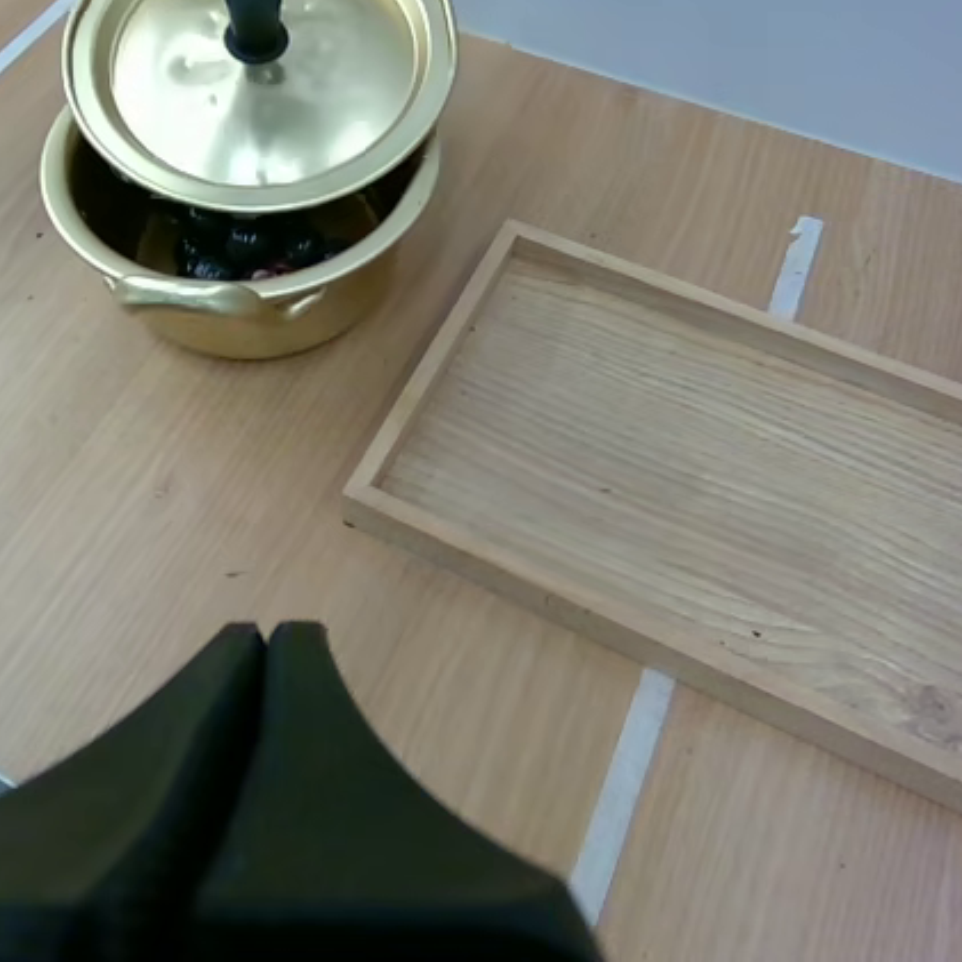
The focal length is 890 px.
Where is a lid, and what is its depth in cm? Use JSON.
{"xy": [257, 51], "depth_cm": 36.2}
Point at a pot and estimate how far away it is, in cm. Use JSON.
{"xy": [241, 302], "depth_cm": 32.3}
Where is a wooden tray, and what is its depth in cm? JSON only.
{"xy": [732, 469], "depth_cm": 35.8}
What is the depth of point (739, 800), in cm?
30.1
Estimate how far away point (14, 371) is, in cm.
39.9
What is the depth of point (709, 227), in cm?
43.7
